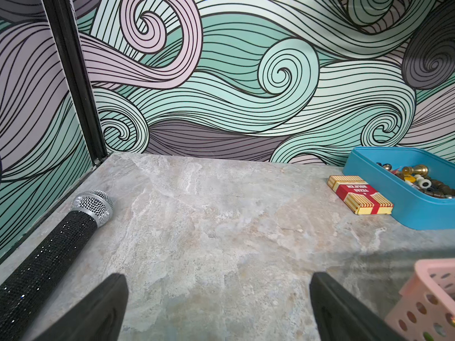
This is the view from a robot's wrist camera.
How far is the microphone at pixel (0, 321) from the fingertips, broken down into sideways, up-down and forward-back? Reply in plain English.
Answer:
Move the gripper 17.7 centimetres to the left, 8.3 centimetres down and 2.6 centimetres forward.
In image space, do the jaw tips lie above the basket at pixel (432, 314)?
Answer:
Yes.
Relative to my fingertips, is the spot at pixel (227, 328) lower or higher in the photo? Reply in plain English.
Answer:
The spot at pixel (227, 328) is lower in the photo.
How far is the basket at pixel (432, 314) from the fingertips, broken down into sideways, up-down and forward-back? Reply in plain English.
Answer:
Move the gripper 17.4 centimetres to the right, 7.7 centimetres down and 2.7 centimetres forward.
